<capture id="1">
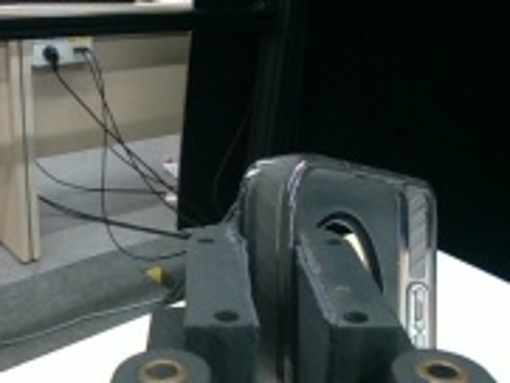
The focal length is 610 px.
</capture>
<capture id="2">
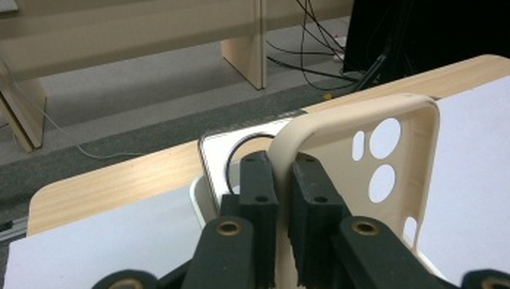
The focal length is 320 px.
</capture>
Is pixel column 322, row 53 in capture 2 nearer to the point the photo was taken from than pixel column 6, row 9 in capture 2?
nope
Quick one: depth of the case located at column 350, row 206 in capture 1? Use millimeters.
about 126 millimetres
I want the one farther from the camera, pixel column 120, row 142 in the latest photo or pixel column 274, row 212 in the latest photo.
pixel column 120, row 142 in the latest photo
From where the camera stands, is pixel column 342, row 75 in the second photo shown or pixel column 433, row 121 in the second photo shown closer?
pixel column 433, row 121 in the second photo shown
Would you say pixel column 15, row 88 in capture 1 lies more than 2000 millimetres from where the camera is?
nope
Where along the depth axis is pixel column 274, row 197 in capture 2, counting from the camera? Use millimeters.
about 80 millimetres
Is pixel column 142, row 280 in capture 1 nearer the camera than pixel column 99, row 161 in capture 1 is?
yep
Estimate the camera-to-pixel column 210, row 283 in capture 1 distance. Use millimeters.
about 89 millimetres
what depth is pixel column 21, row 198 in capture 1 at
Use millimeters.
about 1741 millimetres
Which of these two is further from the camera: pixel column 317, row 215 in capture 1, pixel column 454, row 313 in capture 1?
pixel column 454, row 313 in capture 1
